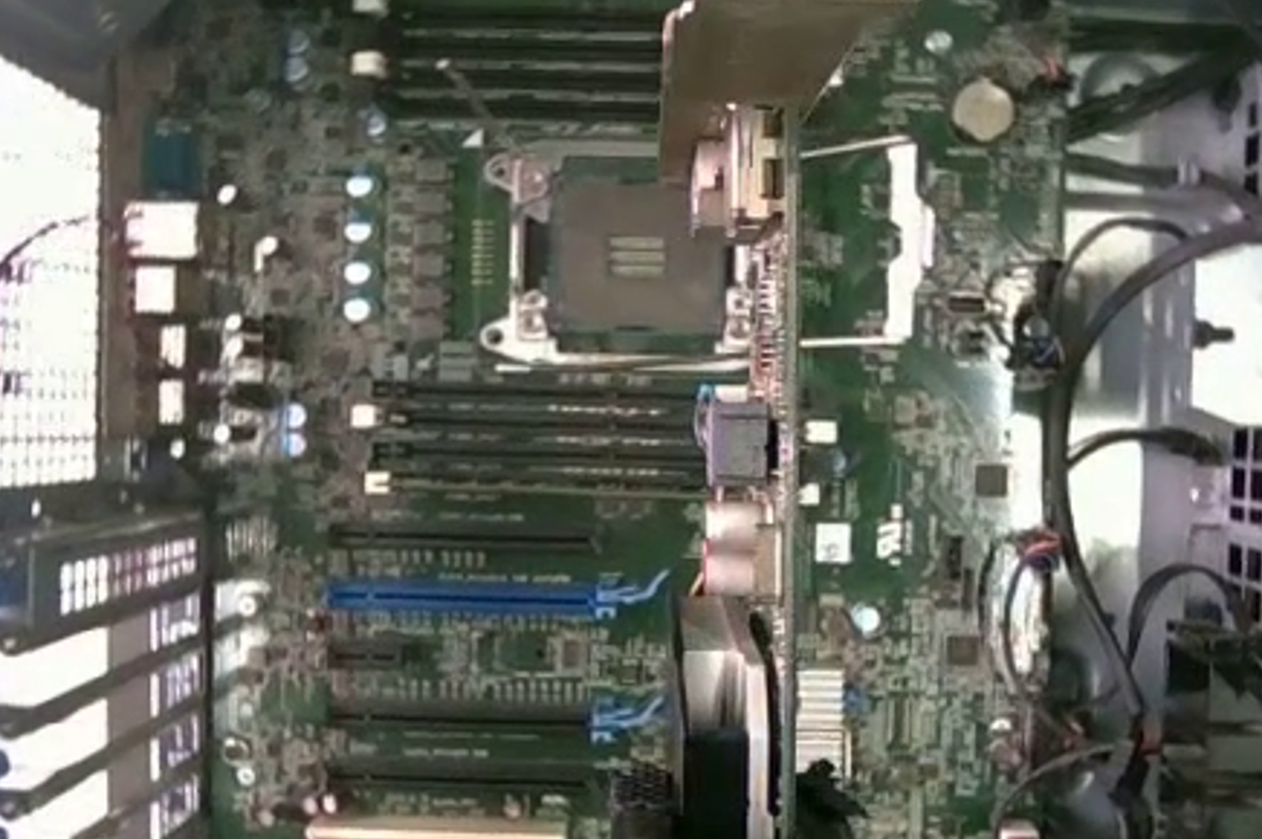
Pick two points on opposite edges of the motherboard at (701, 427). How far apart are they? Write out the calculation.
Real size ≈ 27.4 cm
Edge pixels: (212, 469), (1019, 401)
Size in the image = √((1019 − 212)² + (469 − 401)²) = 810 px
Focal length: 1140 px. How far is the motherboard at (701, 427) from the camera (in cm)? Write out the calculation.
Distance from the camera = focal length × real size / size in the image = 1140 × 27.4 / 810 = 38.6 cm
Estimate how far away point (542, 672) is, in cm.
38.7
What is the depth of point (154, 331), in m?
0.368
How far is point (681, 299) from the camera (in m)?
0.381
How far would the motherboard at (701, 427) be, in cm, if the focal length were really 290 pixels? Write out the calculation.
Distance from the camera = focal length × real size / size in the image = 290 × 27.4 / 810 = 9.8 cm
